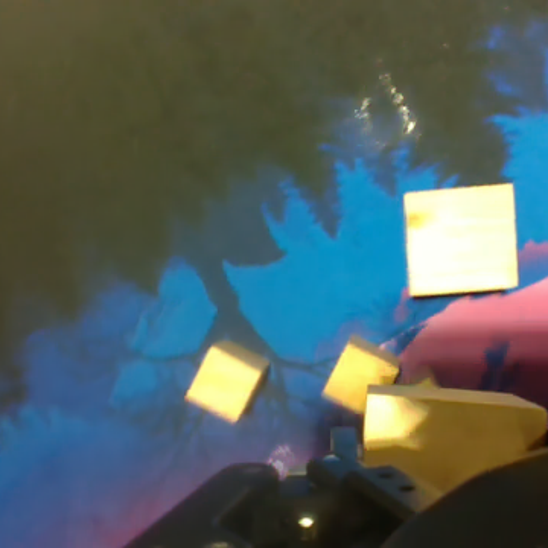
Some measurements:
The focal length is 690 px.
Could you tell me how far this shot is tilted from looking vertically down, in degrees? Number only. 11
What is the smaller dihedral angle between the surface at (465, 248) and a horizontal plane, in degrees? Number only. 1
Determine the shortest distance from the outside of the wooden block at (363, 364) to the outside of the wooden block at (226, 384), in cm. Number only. 3.0
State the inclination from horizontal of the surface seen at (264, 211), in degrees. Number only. 0
